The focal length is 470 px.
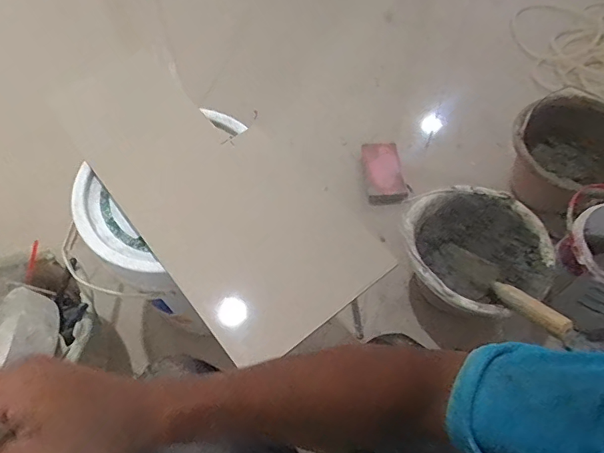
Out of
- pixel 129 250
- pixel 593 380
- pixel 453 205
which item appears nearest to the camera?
pixel 593 380

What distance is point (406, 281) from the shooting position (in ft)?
3.242

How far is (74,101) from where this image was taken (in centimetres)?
187.7

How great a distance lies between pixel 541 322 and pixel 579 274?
0.473ft

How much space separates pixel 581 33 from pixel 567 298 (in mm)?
1003

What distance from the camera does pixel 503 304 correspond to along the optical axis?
0.804 metres

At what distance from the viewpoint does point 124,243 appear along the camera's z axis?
0.668m

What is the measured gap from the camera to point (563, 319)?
731 millimetres

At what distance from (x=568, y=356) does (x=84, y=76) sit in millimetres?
1989

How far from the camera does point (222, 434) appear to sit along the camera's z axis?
59.0cm

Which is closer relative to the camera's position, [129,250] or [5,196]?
[129,250]

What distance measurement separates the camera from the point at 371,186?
1094 millimetres

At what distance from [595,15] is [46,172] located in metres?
2.019

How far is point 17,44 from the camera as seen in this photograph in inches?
68.53

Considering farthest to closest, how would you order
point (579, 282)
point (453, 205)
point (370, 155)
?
point (370, 155) > point (453, 205) > point (579, 282)

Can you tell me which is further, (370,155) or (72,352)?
(370,155)

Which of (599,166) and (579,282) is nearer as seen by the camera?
(579,282)

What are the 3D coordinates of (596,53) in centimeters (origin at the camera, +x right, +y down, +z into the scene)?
(85.3, -50.2, 141.9)

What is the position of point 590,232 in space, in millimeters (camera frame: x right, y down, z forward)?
(556, 12, 944)

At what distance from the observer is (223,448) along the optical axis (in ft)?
1.900

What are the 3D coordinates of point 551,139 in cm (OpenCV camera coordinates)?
(57.2, -20.0, 112.0)

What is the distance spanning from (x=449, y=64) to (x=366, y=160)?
596 millimetres

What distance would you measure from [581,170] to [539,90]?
30.9cm
